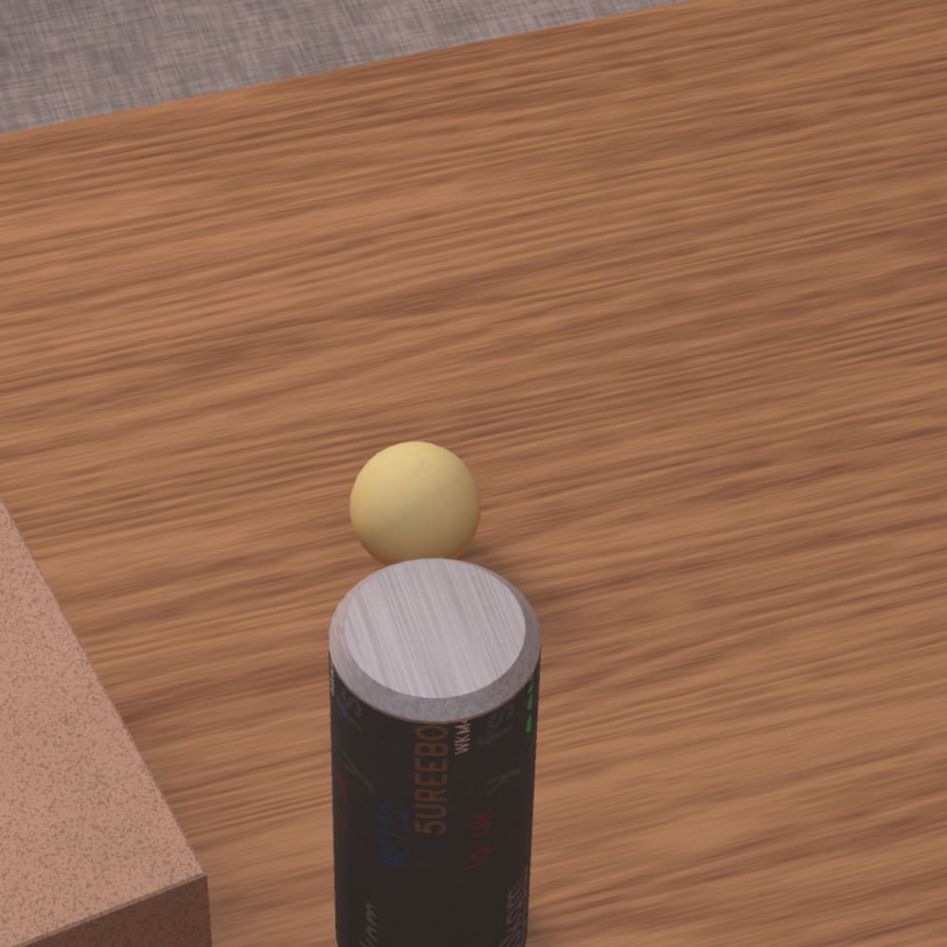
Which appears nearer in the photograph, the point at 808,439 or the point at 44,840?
the point at 44,840

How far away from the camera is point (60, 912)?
0.846 meters

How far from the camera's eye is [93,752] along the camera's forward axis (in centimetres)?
88.1

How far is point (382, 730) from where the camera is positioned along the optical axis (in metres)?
0.819

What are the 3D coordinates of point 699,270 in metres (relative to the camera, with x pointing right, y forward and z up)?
(0.075, 1.109, 0.068)

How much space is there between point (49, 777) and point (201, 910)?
5.4cm

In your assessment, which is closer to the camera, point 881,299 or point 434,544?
point 434,544

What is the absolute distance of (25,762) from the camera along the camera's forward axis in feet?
2.880

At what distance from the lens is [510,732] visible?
828 millimetres

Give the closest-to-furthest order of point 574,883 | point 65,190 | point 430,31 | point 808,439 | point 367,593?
point 367,593 < point 574,883 < point 808,439 < point 65,190 < point 430,31

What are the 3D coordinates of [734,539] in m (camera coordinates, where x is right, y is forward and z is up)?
(0.081, 1.028, -0.020)

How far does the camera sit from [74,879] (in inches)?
33.57

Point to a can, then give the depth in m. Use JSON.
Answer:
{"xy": [433, 757], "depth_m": 0.822}

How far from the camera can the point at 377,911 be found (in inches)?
34.52

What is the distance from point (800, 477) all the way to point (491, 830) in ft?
0.772

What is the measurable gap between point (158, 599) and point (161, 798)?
145 millimetres

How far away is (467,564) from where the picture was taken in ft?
2.758

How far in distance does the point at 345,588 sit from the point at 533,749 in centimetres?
17.3
